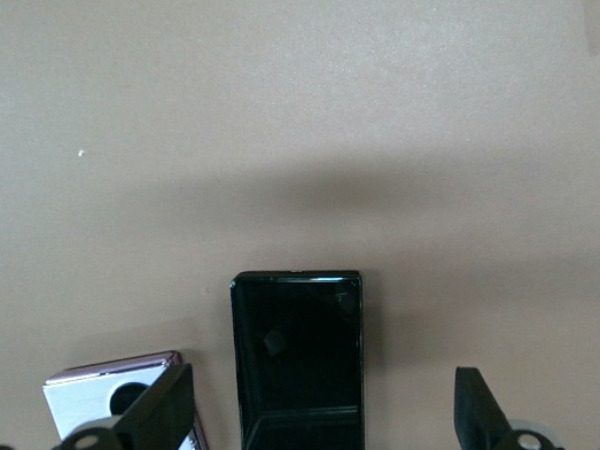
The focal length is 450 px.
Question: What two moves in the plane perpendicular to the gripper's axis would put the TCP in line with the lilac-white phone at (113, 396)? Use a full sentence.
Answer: The sideways and vertical offset from the gripper's axis to the lilac-white phone at (113, 396) is 123 mm to the left and 49 mm down.

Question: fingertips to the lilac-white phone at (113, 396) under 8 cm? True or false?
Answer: false

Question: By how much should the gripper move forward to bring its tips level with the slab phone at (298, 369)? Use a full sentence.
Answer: The approach depth from the fingertips to the slab phone at (298, 369) is about 77 mm.

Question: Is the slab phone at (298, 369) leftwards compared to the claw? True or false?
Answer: true

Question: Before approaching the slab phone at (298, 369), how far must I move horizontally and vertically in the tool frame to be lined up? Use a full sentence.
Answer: To center the slab phone at (298, 369) on the tool axis, the gripper moves 20 mm to the left and 33 mm down.

